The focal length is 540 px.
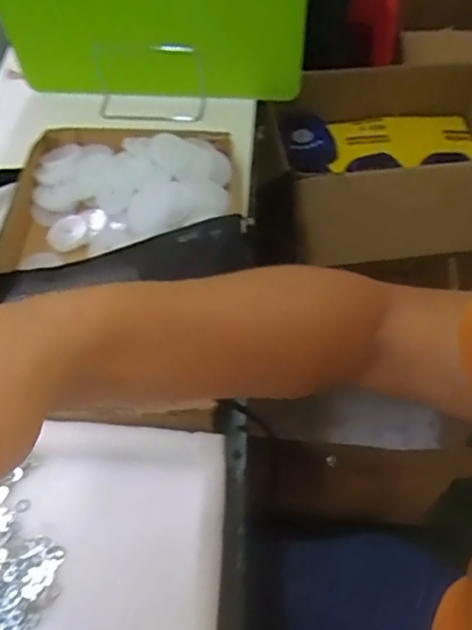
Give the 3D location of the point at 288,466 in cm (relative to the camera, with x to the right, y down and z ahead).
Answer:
(9.1, 26.2, 89.1)

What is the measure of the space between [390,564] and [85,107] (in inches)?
28.44

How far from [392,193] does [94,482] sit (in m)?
1.012

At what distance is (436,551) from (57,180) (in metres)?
0.936

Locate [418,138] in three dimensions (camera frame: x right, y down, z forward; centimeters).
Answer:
(46.5, -43.6, 145.2)

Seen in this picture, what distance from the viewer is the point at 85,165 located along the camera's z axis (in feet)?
2.316

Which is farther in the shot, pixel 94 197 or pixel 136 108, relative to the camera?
pixel 136 108

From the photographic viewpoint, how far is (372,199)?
126.3 centimetres

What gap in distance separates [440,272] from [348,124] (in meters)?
0.468

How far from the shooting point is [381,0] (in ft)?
5.000

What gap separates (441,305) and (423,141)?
1.201 m

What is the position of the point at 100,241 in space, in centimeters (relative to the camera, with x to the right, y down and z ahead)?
(-15.8, -8.1, 65.9)

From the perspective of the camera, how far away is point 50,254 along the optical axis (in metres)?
0.645

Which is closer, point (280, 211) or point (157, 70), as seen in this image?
point (157, 70)

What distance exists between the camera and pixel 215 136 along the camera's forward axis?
731 mm

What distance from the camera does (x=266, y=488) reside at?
98.9 centimetres

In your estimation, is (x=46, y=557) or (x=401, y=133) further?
(x=401, y=133)

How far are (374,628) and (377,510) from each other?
51.9cm

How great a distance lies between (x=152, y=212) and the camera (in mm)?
669

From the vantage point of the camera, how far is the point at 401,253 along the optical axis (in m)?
1.379

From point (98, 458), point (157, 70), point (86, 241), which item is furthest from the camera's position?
point (157, 70)

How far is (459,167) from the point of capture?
1.199m

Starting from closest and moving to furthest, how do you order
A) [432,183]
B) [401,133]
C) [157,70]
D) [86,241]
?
1. [86,241]
2. [157,70]
3. [432,183]
4. [401,133]
